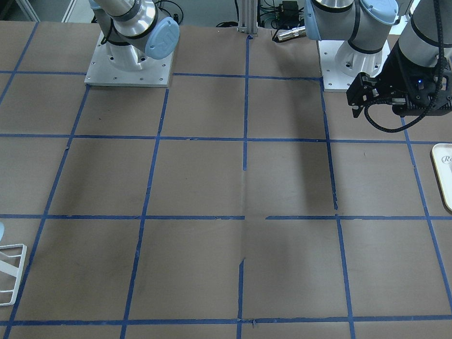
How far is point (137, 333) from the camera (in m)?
0.710
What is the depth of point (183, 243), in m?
0.815
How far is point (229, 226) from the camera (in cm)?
84.0
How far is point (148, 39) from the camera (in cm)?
85.7
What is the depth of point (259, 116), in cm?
101.3
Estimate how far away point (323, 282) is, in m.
0.783
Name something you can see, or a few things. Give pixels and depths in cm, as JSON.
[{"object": "aluminium frame post", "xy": [248, 0], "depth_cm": 109.0}]
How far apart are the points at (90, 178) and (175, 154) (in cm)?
22.8
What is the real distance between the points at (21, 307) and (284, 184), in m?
0.655
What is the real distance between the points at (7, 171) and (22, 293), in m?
0.339
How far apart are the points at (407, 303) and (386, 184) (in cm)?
30.7
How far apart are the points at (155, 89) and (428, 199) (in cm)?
85.8
